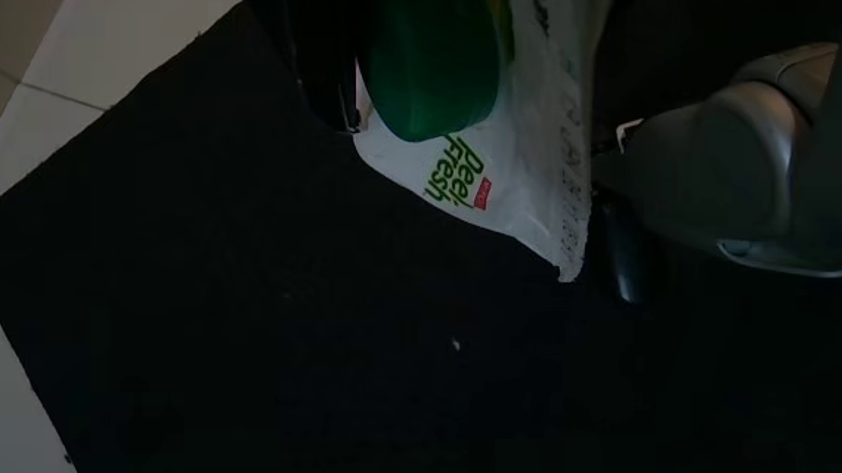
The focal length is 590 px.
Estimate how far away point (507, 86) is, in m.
0.079
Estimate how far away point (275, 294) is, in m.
0.605
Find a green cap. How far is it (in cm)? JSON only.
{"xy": [427, 39], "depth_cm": 7.6}
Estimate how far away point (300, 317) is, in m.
0.593
